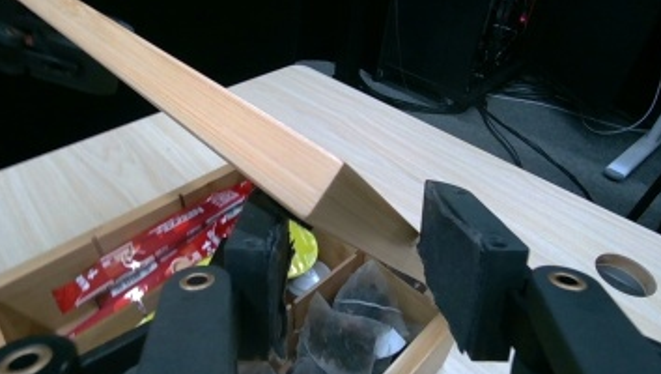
Q: How far back from the lens is the spot at pixel [337, 191]?
A: 7.2 centimeters
Q: Would you say the spot at pixel [137, 64] sits under 20 centimeters away from the camera? (Y/N)
A: Y
Q: Which has the larger distance to the camera, the spot at pixel [495, 159] or the spot at pixel [329, 249]?
A: The spot at pixel [495, 159]
